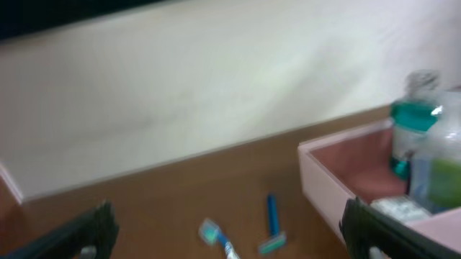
Straight-line range from the fingertips to the teal mouthwash bottle: 354 millimetres.
